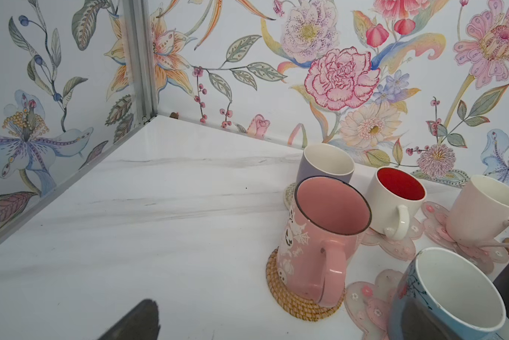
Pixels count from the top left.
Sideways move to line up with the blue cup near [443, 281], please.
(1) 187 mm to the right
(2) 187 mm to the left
1
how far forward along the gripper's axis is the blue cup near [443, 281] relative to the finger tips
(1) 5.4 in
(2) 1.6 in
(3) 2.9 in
1
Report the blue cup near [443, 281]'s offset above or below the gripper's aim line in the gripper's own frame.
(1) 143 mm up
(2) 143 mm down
2
